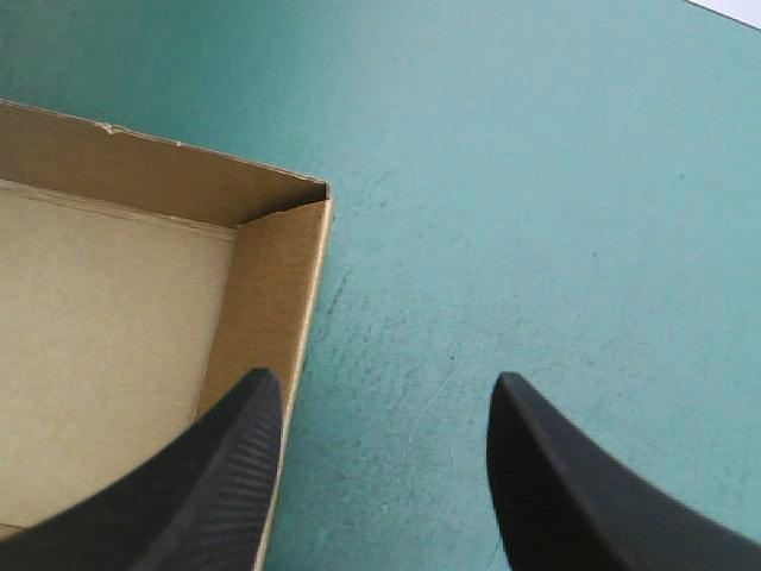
> Are my fingertips within 60 centimeters of the box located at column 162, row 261? Yes or no?
Yes.
